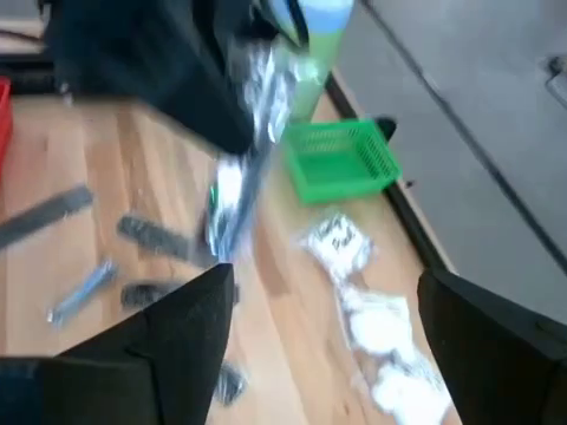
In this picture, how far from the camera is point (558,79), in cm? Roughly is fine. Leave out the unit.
283
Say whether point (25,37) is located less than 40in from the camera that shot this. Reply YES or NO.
YES
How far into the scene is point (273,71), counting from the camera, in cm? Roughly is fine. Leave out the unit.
14
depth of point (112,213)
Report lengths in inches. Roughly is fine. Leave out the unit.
19
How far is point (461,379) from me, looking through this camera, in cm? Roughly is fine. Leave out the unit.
8
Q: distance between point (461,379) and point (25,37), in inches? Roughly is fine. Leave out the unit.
29
